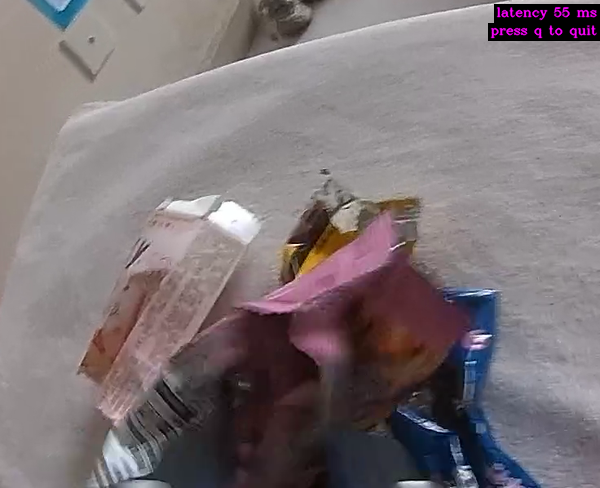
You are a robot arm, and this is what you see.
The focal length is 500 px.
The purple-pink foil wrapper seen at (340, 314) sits 13.0 centimetres from the camera.
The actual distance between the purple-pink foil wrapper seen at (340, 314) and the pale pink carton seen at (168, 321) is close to 9.4 centimetres.
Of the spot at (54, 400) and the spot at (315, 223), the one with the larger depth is the spot at (54, 400).
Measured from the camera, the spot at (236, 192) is 25.5 centimetres away.
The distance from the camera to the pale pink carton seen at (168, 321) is 19.7 centimetres.
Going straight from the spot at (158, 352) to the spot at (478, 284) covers 12.8 centimetres.
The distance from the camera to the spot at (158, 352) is 19.2 centimetres.
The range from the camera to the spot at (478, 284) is 18.2 centimetres.
